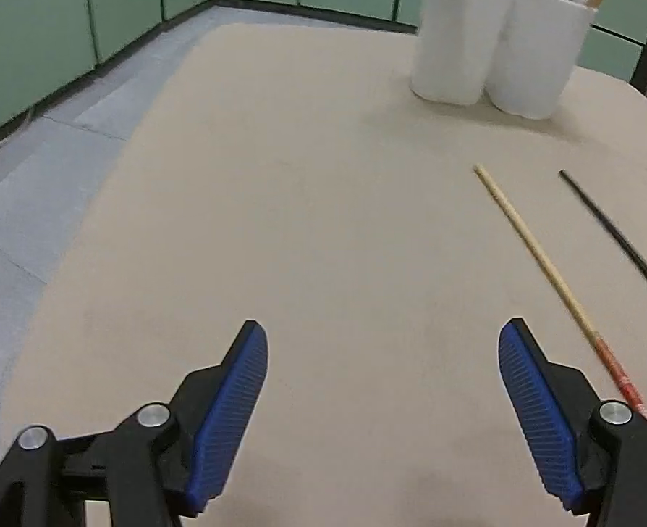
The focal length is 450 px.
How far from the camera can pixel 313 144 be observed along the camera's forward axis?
1.020 feet

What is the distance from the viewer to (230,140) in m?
0.310

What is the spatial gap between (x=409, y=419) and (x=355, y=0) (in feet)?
6.437

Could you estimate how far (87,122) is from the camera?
1.219m

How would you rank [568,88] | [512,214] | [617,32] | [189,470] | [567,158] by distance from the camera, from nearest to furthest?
[189,470] < [512,214] < [567,158] < [568,88] < [617,32]

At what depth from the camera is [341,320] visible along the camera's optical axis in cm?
21.7

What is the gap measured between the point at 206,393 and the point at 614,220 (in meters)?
0.307

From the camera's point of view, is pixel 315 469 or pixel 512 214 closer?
pixel 315 469

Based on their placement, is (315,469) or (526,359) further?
(315,469)

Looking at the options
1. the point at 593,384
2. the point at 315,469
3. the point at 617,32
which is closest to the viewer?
the point at 315,469

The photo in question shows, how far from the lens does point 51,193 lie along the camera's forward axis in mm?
1002

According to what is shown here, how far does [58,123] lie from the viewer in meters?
1.209

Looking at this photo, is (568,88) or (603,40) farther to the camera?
(603,40)

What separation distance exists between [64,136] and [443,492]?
55.08 inches

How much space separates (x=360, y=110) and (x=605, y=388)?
27.4 cm

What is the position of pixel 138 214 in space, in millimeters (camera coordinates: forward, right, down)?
(257, -115, -27)

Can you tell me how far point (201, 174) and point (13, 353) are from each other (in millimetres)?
733

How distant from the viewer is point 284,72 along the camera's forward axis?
38.7 cm

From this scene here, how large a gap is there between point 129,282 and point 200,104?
0.183 meters

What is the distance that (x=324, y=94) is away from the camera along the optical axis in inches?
14.22

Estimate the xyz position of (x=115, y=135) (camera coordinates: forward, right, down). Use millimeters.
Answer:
(1172, -626, -355)

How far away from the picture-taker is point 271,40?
437 mm

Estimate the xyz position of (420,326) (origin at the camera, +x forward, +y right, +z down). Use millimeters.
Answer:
(216, 48, 32)
